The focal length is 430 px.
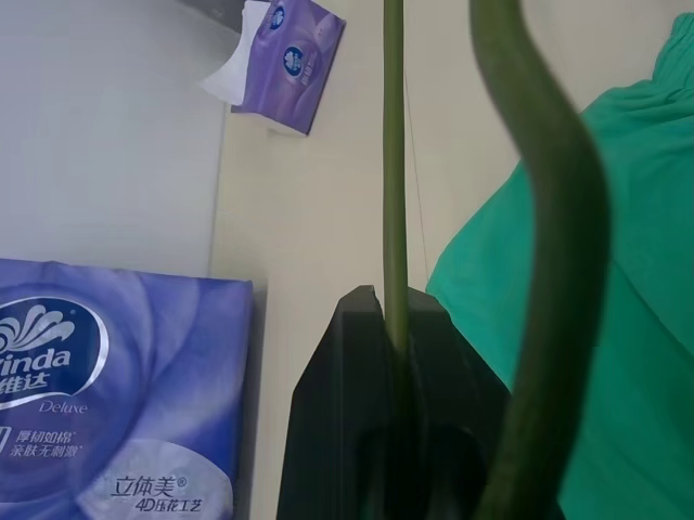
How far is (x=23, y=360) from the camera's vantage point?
0.360 metres

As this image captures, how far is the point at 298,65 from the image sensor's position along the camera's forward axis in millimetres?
414

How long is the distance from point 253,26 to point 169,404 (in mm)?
379

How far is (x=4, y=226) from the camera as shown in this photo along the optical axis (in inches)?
18.66

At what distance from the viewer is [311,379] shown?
67mm

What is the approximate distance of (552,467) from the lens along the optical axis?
6.9 cm

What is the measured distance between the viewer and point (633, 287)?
15.2 centimetres

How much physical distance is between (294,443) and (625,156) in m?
0.167

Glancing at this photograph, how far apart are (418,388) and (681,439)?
0.123 metres

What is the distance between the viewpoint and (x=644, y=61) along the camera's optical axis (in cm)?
17.7

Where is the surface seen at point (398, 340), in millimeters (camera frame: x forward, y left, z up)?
(71, -9, -13)

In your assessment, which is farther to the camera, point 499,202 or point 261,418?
point 261,418

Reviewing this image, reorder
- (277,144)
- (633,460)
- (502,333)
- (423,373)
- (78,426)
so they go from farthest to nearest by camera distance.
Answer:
(277,144), (78,426), (502,333), (633,460), (423,373)

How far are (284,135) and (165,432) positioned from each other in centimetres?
33.0

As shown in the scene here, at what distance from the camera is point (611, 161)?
0.161 m

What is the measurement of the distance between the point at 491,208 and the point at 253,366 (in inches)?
11.60

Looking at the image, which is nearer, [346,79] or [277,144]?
[346,79]

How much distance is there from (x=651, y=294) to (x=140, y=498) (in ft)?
1.259

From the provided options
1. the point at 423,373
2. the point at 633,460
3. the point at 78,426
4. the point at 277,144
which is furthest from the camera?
the point at 277,144

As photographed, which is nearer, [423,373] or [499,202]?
[423,373]

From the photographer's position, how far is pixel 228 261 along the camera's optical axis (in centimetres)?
55.8

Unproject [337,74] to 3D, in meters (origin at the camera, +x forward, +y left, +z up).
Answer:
(0.417, 0.009, 0.184)

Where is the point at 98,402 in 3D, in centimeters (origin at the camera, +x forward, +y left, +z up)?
(35.9, 21.2, -12.2)
